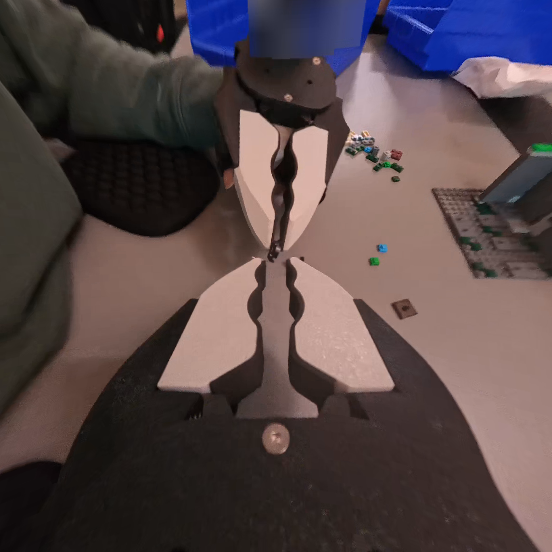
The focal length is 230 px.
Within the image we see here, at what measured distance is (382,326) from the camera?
83 mm

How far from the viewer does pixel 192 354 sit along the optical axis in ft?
0.237

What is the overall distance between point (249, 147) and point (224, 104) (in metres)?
0.032

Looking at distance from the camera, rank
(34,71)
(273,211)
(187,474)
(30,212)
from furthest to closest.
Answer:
1. (34,71)
2. (30,212)
3. (273,211)
4. (187,474)

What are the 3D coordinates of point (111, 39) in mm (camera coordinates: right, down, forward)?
(-176, -252, 247)

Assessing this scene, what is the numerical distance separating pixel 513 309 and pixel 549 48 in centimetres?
55.0

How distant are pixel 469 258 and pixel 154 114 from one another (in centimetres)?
36.5

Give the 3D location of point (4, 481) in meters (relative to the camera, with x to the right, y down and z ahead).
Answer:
(-0.158, 0.119, 0.135)

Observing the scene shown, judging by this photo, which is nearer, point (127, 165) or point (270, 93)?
point (270, 93)

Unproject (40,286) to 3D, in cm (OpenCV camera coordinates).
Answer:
(-18.6, 0.8, 18.3)

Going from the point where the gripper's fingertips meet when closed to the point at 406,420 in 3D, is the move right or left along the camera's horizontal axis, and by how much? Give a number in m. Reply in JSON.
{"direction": "right", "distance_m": 0.032}

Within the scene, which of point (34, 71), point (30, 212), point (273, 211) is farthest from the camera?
point (34, 71)

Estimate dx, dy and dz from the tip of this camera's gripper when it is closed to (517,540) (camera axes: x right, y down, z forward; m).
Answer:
(0.042, 0.054, -0.104)

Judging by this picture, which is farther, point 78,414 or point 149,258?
point 149,258

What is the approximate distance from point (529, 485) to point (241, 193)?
269mm

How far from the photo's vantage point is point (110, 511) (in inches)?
1.58

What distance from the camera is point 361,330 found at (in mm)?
81

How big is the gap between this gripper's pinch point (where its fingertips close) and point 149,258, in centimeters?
14.9

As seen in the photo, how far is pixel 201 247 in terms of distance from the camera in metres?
0.236

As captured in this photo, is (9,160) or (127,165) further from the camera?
(127,165)

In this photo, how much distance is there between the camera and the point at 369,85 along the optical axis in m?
0.421

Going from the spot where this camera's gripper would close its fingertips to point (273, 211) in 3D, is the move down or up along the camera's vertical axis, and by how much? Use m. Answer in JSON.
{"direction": "up", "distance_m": 0.033}

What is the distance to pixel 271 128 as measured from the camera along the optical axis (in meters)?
0.158

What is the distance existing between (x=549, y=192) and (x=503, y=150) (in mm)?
153

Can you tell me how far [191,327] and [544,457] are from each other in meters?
0.252

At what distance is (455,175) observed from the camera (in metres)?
0.307

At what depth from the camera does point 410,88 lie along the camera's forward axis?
0.424 m
